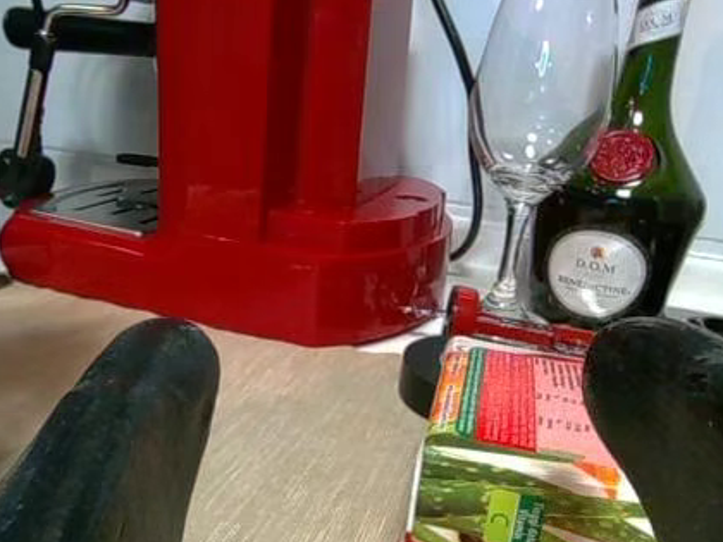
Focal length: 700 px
**Question:** closest to cam between pixel (642, 346) and pixel (520, 511)?
A. pixel (642, 346) B. pixel (520, 511)
**Answer:** A

**Question:** What distance separates pixel (546, 319) from pixel (520, 511)?
A. 16.3 cm B. 4.7 cm C. 8.7 cm D. 30.4 cm
**Answer:** D

**Question:** How far away from the viewer does pixel (355, 234) sit?
A. 35.8 cm B. 9.4 cm C. 18.3 cm
**Answer:** A

**Question:** Compare the depth of pixel (283, 148) and pixel (656, 396); which is closer to the camera?
A. pixel (283, 148) B. pixel (656, 396)
**Answer:** B

**Question:** How far away from the viewer does pixel (343, 408) sit?
A. 19.0 cm B. 29.9 cm C. 12.0 cm
**Answer:** B

**Question:** What distance separates pixel (546, 319) from the camera?
A. 81.9 cm B. 22.6 cm C. 43.0 cm D. 11.9 cm
**Answer:** C

**Question:** How long would a straight line from pixel (343, 408) to pixel (642, 346) be?
A. 68.3 cm B. 22.0 cm C. 38.7 cm D. 12.5 cm
**Answer:** B

**Question:** How much distance lies between pixel (283, 148) and pixel (656, 396), point to point?
A. 137.8 cm B. 29.7 cm C. 63.9 cm
**Answer:** B

